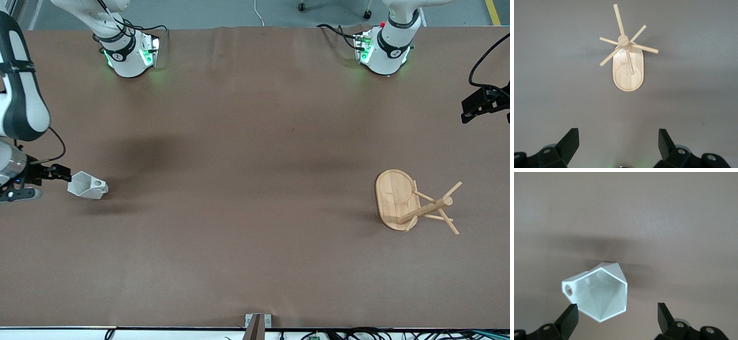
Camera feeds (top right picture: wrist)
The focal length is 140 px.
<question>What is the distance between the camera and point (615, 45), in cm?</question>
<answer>Close to 59.5 centimeters.</answer>
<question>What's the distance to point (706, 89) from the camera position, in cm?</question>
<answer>Around 61.4 centimeters.</answer>
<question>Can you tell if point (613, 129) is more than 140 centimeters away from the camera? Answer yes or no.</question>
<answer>no</answer>
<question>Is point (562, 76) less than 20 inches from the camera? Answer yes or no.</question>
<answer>no</answer>
